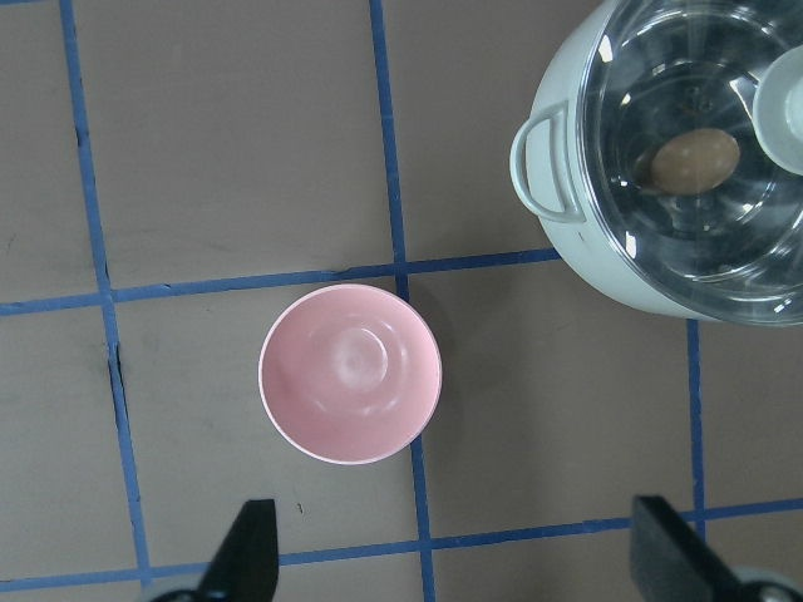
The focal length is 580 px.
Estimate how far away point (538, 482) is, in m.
0.493
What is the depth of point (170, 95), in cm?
45.4
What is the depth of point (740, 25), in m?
0.403
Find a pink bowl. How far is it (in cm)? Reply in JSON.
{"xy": [350, 373], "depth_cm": 47.0}
